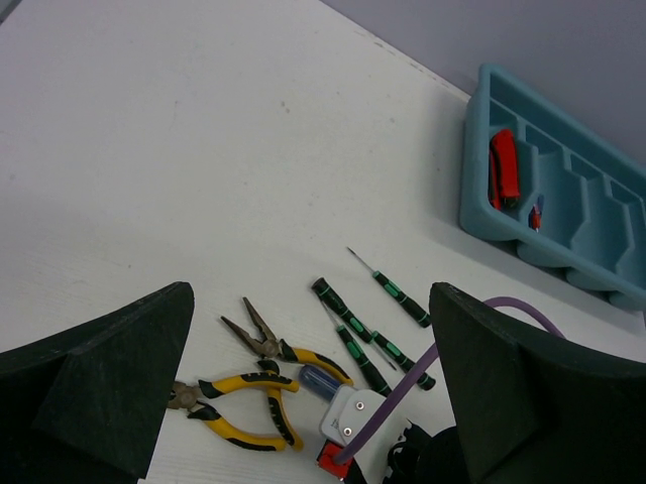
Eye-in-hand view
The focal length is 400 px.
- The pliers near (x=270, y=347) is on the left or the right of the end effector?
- My answer: left.
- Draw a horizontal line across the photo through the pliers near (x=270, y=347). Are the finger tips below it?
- No.
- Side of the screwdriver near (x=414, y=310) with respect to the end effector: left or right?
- That's right.
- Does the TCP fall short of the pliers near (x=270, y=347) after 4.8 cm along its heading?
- yes
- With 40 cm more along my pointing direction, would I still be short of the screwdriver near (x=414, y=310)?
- no
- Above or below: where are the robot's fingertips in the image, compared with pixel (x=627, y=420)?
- In the image, the robot's fingertips are above pixel (x=627, y=420).
